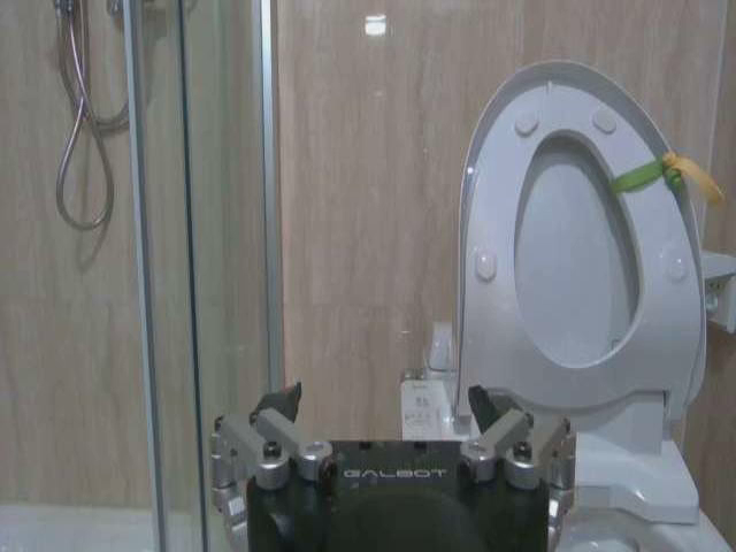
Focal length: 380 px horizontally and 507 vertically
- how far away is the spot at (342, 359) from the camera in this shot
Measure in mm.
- The range from the camera to the spot at (342, 359) is 917mm.
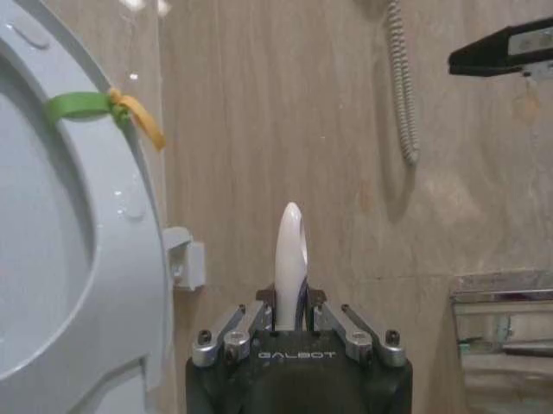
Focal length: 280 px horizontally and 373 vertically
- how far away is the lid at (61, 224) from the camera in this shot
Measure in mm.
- The range from the camera to the lid at (61, 224) is 357mm.
